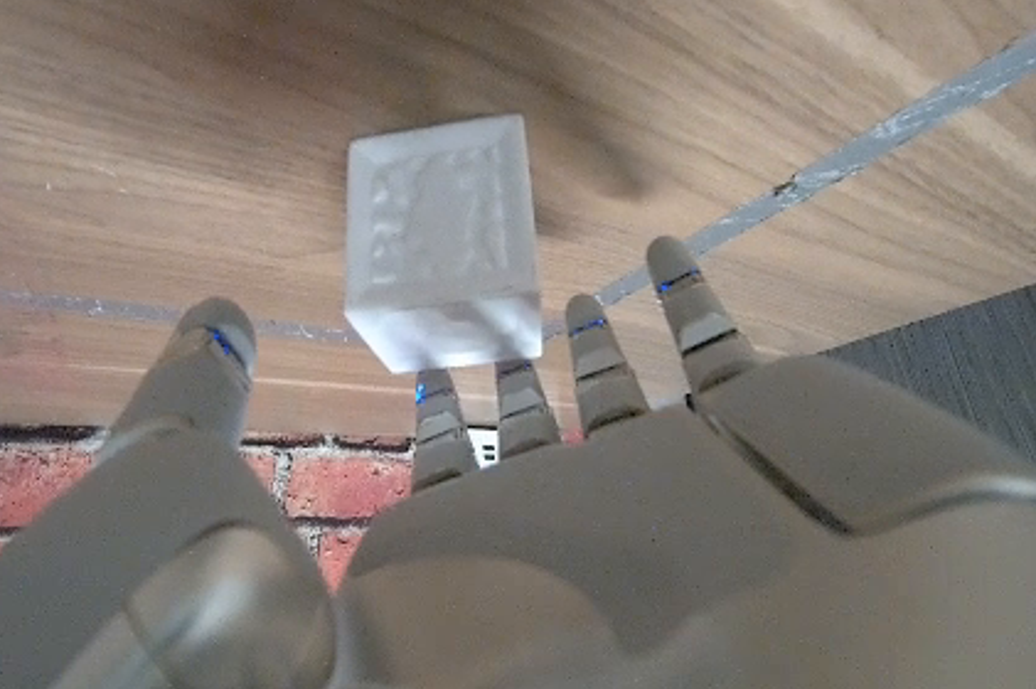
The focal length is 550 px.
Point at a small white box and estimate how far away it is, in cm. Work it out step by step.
Position in the image: (439, 257)
Opposite edges: (347, 253), (536, 236)
Size in the image = √((536 − 347)² + (253 − 236)²) = 190 px
Actual size ≈ 5.2 cm
Depth = focal length × actual size ÷ size in the image = 550 × 5.2 ÷ 190 = 15.1 cm
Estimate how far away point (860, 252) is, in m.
0.253
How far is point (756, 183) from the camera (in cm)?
19.8
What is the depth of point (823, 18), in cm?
13.5
